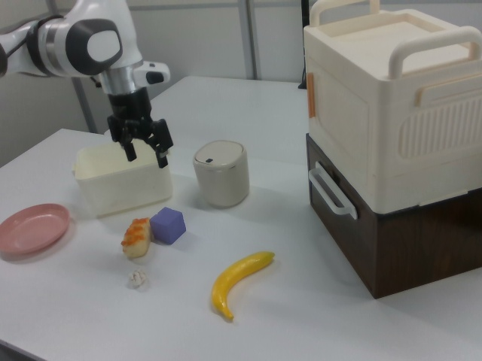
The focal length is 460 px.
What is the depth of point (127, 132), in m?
0.926
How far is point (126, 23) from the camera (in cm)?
80.9
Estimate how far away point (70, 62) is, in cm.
73.0
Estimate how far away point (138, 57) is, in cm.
84.9
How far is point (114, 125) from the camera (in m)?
0.948
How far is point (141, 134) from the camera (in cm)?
90.4
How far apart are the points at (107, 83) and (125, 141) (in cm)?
14.9
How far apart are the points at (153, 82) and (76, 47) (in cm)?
17.0
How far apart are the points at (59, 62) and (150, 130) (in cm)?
22.9
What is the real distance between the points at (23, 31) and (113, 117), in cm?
24.1
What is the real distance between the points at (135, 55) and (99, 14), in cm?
9.8
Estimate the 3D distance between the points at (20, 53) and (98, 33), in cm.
14.1
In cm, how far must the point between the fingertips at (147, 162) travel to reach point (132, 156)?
4.4
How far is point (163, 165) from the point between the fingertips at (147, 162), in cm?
5.2
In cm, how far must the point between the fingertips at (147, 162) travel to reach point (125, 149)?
5.6
